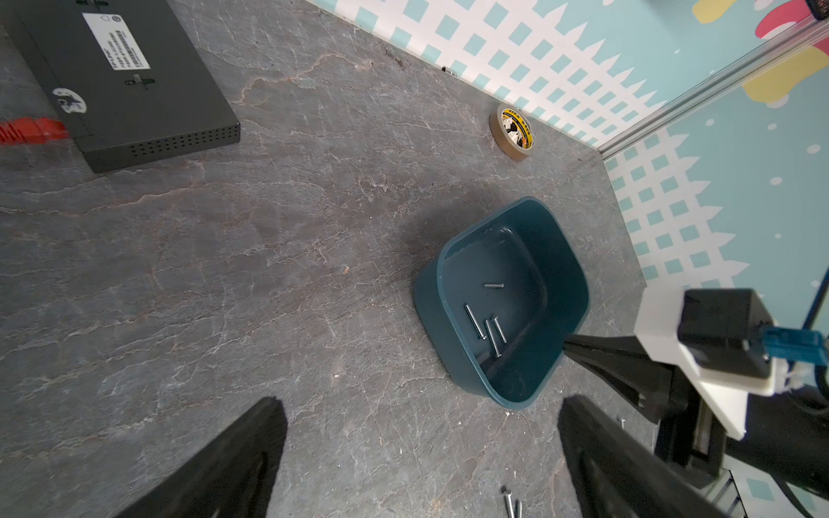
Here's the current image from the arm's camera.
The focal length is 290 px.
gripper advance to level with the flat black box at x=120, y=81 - 17.1 centimeters.
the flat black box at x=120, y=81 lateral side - Left.
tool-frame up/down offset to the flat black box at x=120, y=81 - Up: 9.6 centimeters.
